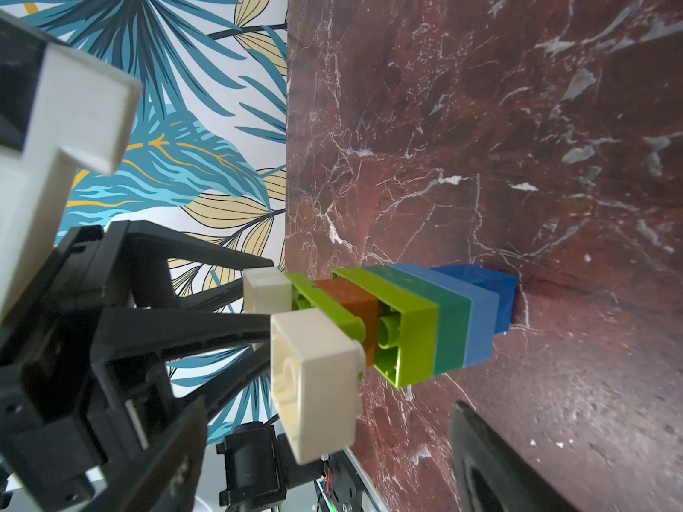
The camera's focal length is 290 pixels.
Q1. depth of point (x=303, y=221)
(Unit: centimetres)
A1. 49 cm or so.

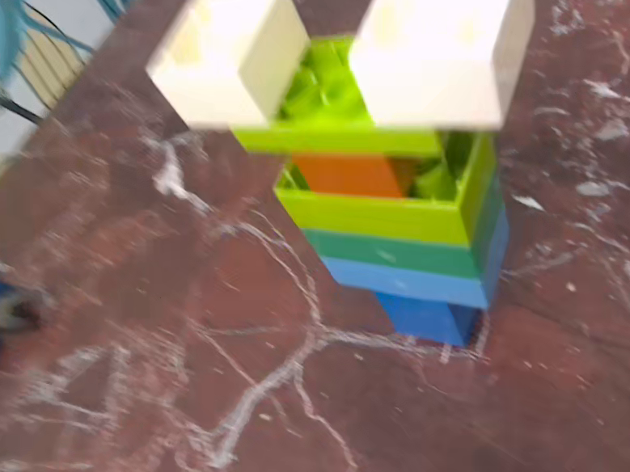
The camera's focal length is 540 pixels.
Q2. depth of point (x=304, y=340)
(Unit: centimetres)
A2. 27 cm or so.

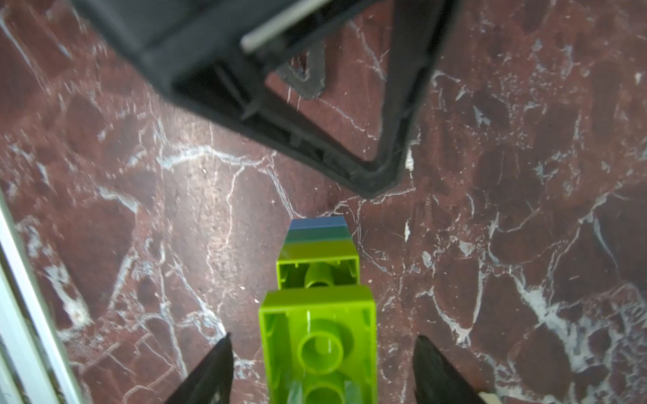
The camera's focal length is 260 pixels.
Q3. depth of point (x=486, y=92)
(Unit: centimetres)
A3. 18 cm or so.

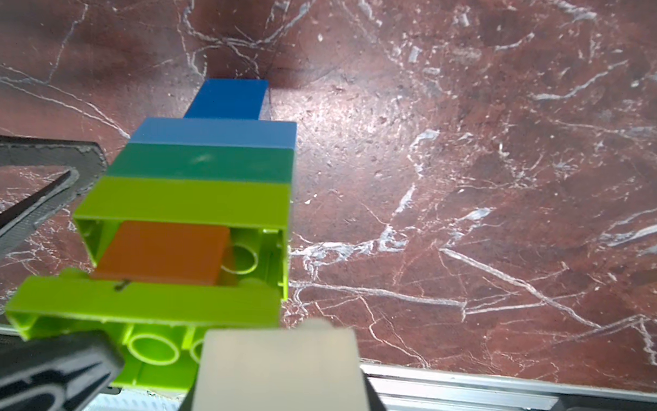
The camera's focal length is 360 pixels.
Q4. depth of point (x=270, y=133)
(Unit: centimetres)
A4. 13 cm or so.

